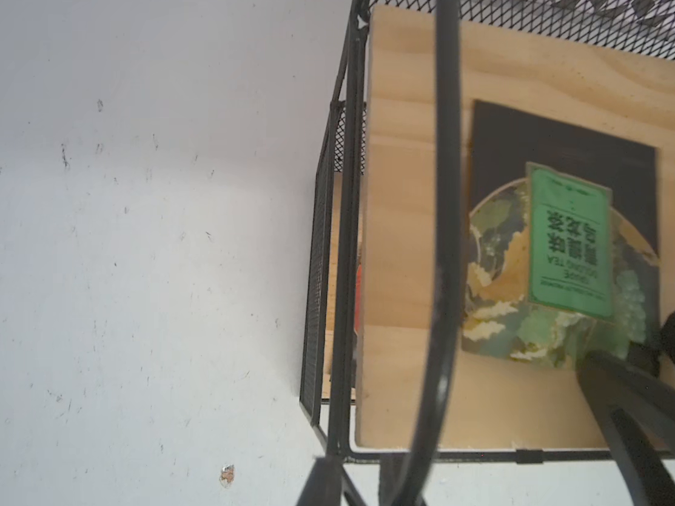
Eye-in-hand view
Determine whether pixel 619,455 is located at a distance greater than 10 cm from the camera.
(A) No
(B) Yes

(B)

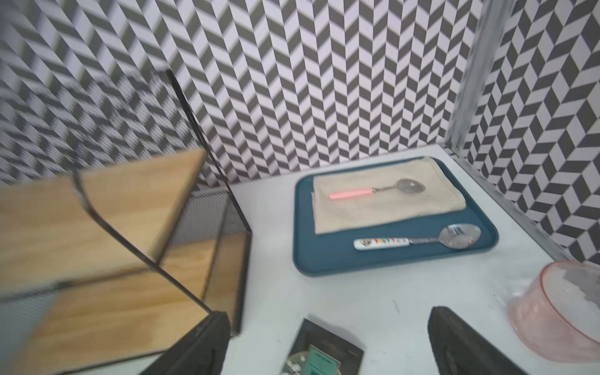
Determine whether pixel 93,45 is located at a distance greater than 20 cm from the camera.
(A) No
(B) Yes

(B)

